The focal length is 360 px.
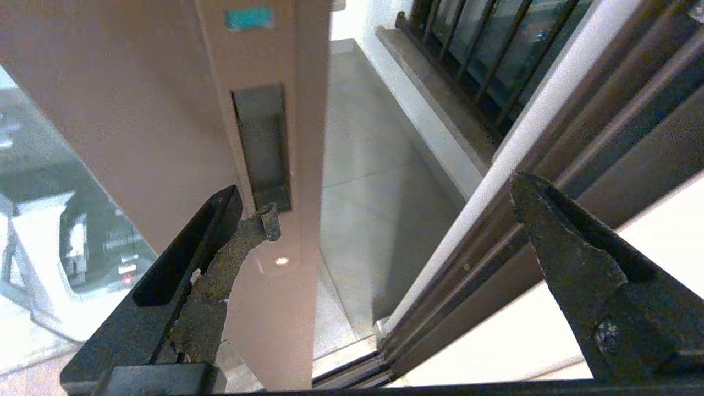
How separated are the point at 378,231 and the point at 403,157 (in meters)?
0.308

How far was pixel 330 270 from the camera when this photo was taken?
1.043 meters

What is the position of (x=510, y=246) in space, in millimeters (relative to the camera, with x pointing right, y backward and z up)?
(184, -421, -56)

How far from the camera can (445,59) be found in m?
1.131

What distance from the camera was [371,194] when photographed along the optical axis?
1.181 metres

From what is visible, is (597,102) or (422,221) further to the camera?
(422,221)

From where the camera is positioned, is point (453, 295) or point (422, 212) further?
point (422, 212)

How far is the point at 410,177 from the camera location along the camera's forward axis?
1.235 meters

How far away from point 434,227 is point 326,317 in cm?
44.5

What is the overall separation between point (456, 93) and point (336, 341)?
0.810 m

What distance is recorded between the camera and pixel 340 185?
1182 millimetres

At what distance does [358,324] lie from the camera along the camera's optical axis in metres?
0.982

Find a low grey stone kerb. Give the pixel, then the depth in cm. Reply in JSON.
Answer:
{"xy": [434, 88], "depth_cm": 111.0}

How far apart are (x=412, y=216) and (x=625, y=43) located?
36.58 inches

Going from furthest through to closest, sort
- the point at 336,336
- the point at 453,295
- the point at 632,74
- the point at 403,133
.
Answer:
1. the point at 403,133
2. the point at 336,336
3. the point at 453,295
4. the point at 632,74

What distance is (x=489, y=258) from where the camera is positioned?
18.06 inches

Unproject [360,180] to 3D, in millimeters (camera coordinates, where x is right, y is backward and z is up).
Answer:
(19, -1202, 63)

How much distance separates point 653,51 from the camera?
236mm
